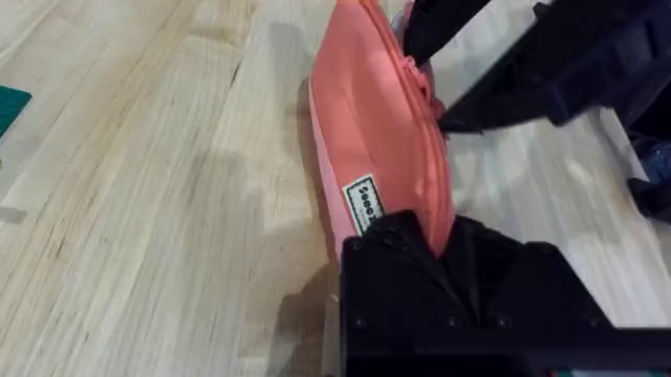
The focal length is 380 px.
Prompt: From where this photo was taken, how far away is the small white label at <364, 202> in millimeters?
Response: 215

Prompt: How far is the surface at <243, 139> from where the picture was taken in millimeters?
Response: 274

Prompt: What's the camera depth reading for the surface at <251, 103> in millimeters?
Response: 295

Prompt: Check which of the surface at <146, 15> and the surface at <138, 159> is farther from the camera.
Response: surface at <146, 15>

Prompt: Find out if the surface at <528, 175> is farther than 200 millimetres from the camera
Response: Yes

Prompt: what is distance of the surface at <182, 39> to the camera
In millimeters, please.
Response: 309

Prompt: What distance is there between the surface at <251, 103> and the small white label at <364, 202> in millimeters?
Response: 136

